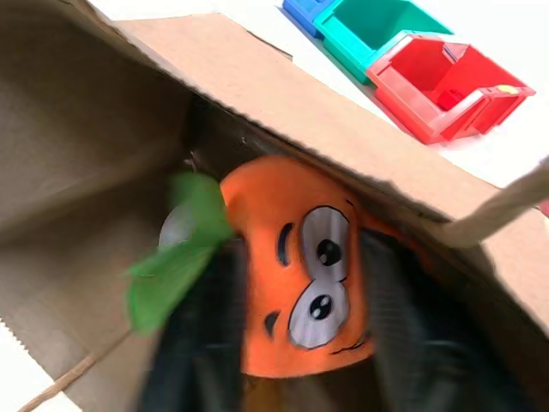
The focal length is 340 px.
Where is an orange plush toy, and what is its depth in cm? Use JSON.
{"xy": [300, 266], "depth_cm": 9.7}
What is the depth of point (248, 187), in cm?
10.1
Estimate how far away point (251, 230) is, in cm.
9.8
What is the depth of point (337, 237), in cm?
10.1
